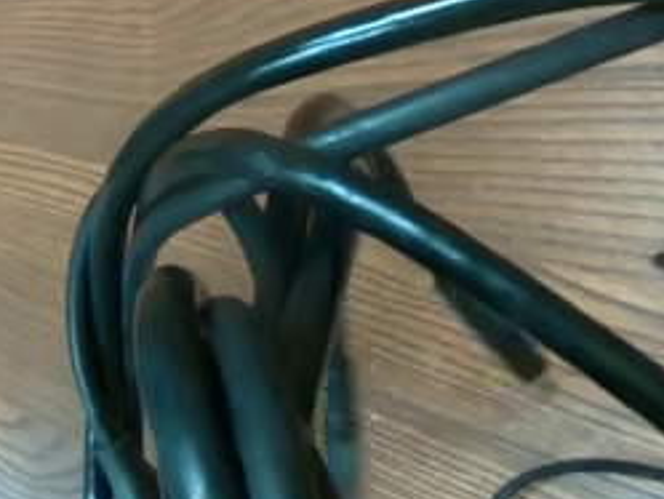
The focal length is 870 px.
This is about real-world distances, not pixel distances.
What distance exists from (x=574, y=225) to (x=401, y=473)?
0.13 m

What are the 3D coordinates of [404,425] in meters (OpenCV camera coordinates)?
(0.032, 0.078, 0.381)

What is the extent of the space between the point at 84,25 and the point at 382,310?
300 millimetres

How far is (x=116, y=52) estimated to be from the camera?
53.7cm

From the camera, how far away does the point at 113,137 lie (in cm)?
52.6

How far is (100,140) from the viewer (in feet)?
1.75

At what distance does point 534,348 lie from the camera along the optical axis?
352 mm

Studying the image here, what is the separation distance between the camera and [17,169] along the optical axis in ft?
1.90

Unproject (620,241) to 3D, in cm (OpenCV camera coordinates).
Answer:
(11.3, -0.3, 34.0)

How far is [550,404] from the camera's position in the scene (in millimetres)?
345

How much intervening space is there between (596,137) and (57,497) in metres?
0.36

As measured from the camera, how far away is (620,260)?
339 millimetres

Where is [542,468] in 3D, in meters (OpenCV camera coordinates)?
(0.083, 0.087, 0.343)

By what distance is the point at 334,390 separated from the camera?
0.40 m

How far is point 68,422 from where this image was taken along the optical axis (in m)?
0.51
